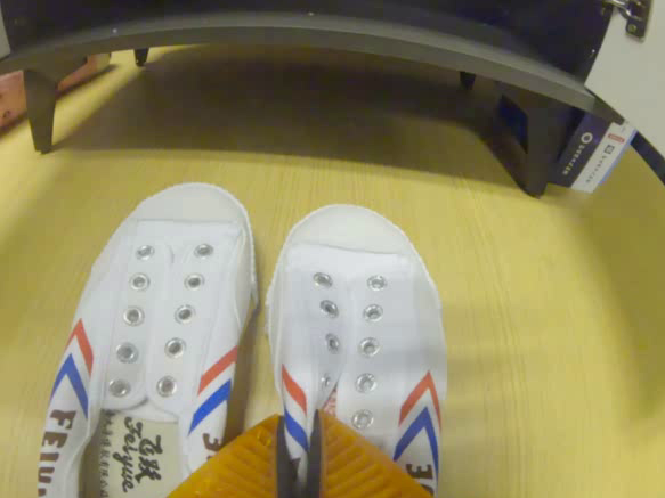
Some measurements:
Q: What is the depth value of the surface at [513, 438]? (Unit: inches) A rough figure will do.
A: 6 in.
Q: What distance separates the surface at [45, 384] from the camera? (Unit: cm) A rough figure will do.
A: Looks like 14 cm.
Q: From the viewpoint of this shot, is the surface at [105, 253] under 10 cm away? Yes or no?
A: no
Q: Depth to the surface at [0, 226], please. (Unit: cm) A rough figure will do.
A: Maybe 20 cm.
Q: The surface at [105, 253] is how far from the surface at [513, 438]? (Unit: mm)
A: Estimated: 236 mm.
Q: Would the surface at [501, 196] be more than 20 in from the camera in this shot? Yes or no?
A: no
